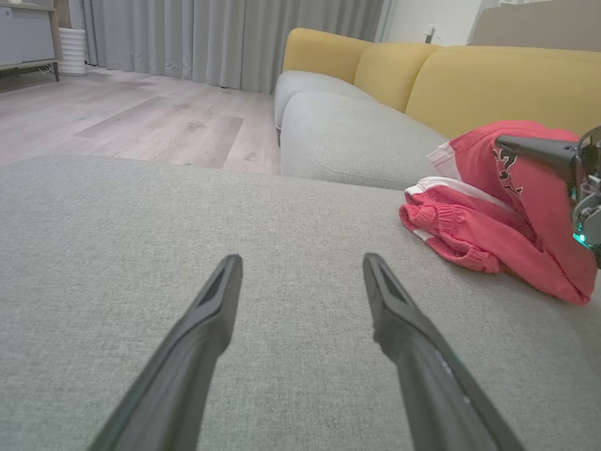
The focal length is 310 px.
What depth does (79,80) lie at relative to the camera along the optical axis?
2.471m

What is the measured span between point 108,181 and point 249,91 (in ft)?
11.254

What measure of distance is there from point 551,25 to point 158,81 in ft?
9.917

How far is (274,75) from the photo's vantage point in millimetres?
3404

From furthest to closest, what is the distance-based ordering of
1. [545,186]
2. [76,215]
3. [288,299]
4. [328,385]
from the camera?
[76,215], [545,186], [288,299], [328,385]

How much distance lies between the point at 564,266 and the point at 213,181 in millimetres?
364

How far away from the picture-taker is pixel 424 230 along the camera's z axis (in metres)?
0.307

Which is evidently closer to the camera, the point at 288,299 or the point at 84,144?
the point at 288,299

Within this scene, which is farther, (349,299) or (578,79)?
(578,79)

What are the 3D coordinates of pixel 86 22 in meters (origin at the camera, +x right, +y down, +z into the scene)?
(-2.118, -2.012, 2.998)

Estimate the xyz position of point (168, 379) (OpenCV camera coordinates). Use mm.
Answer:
(-27, 32, 61)

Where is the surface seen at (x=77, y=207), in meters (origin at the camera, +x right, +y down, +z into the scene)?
(-0.205, -0.017, 0.278)

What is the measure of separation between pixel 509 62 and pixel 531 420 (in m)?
1.139

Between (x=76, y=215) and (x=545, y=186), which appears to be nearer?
(x=545, y=186)

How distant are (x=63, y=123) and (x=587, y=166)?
2013 millimetres

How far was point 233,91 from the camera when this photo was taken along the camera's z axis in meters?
3.228

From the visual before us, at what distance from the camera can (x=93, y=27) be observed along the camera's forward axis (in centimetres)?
302.6

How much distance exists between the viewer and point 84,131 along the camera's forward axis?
1500mm

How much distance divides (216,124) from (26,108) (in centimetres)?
103.3

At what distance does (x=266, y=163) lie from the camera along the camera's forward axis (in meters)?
1.534

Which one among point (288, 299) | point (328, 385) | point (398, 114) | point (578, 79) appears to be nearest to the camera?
point (328, 385)

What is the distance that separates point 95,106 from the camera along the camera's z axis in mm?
1913

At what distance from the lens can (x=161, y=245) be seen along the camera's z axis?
0.798 feet
